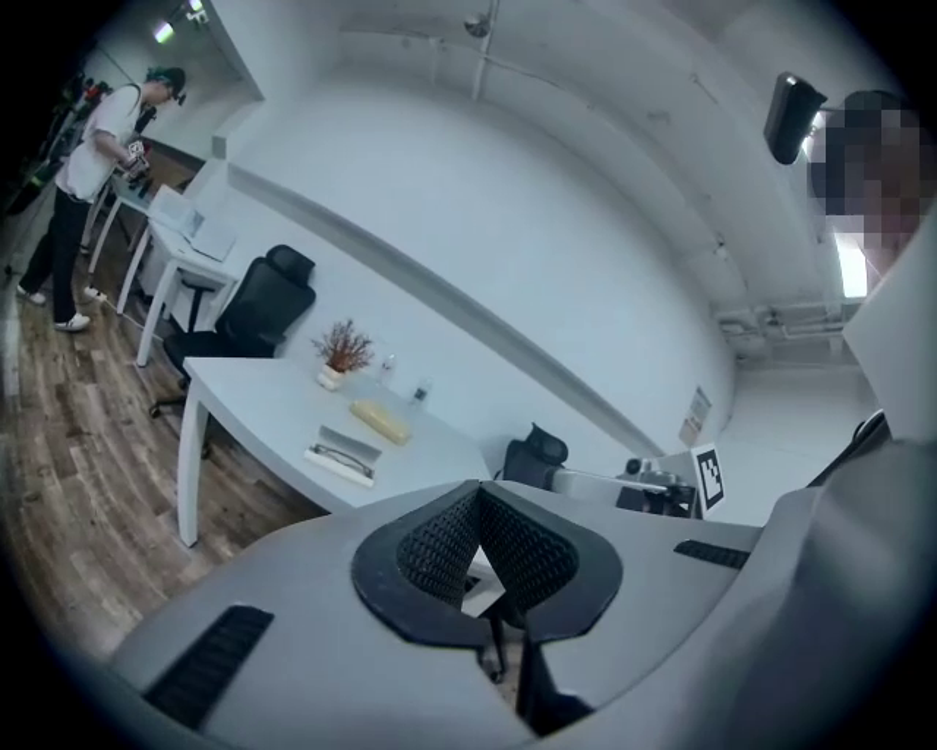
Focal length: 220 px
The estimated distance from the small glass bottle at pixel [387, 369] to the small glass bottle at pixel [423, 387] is 248 millimetres.
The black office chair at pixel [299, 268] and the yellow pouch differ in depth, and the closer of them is the yellow pouch.
